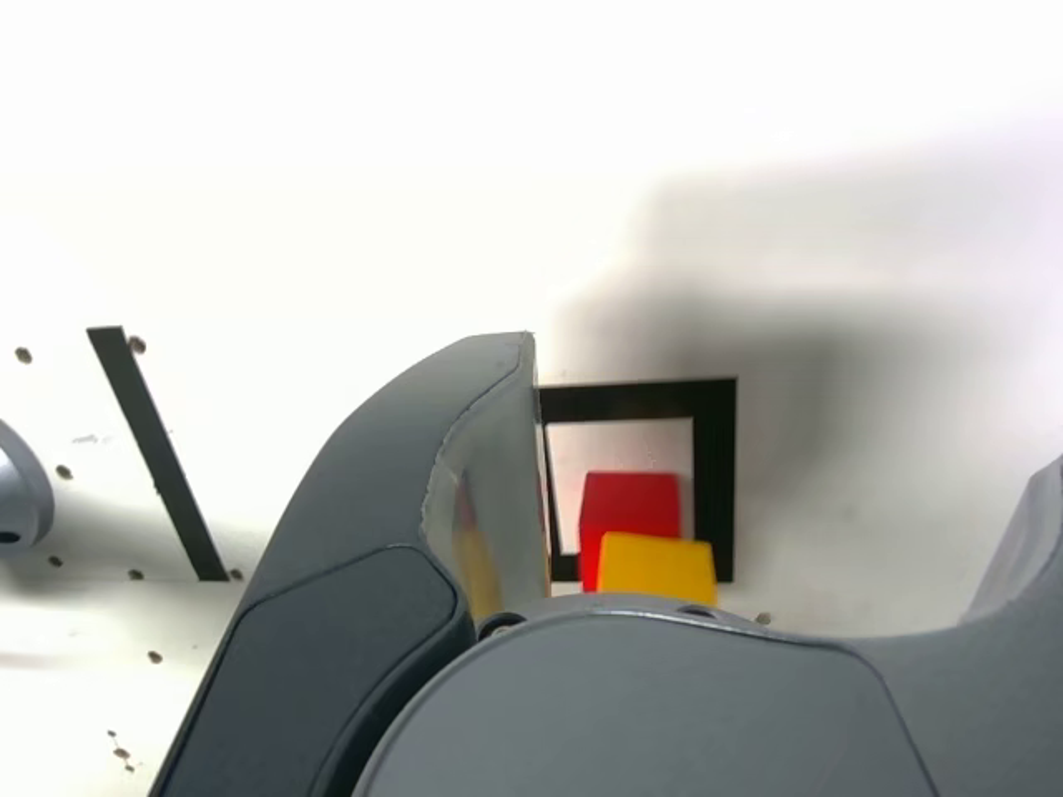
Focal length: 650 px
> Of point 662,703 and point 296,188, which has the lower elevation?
It's point 296,188.
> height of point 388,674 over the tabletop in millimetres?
It's 205 millimeters up.
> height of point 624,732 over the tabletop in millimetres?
Its height is 210 millimeters.
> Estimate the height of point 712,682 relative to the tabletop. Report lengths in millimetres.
It's 205 millimeters up.
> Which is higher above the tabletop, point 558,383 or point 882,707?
Point 882,707 is higher.
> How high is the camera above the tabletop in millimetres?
The camera is at 246 millimeters.
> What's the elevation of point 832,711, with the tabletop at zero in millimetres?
It's 207 millimeters up.
